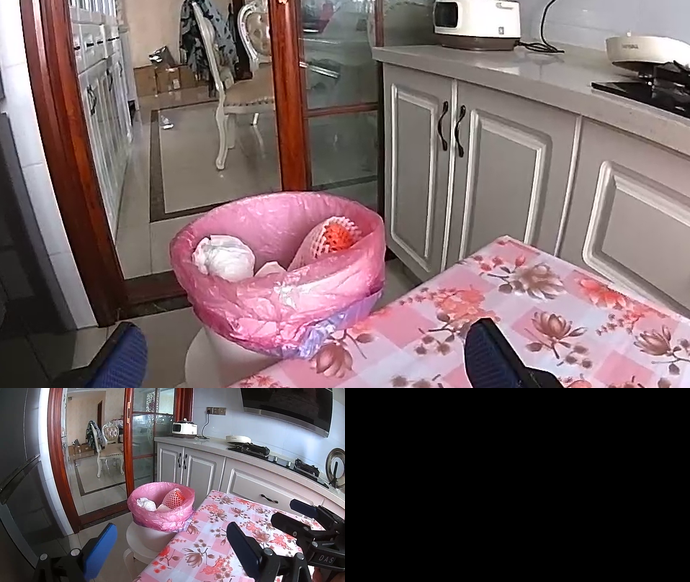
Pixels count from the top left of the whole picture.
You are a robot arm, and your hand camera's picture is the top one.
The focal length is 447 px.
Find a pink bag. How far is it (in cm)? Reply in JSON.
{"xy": [230, 302], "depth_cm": 42.8}
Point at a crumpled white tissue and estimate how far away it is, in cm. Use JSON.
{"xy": [225, 256], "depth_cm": 50.6}
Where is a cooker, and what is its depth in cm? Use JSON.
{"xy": [476, 20], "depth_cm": 115.8}
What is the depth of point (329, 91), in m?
1.498
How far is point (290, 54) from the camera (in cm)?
133.3
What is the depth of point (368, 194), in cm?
171.2
